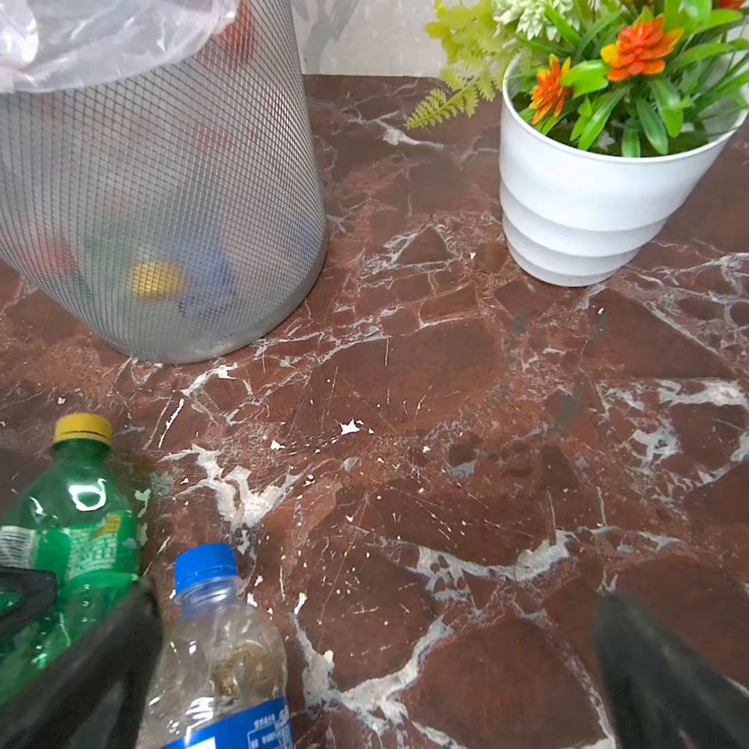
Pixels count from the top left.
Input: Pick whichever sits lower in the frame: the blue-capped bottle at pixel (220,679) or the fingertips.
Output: The blue-capped bottle at pixel (220,679).
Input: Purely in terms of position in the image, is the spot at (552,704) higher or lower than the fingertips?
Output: Lower.
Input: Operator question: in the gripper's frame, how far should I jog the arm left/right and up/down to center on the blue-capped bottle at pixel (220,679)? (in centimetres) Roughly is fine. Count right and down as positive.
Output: -6, 11
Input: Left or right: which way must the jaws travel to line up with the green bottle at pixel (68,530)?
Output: left
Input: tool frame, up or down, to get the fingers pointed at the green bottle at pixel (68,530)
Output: down
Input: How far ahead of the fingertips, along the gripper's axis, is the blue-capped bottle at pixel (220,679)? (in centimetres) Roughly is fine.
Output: 5
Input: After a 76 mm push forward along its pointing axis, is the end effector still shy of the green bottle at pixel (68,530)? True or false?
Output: True.
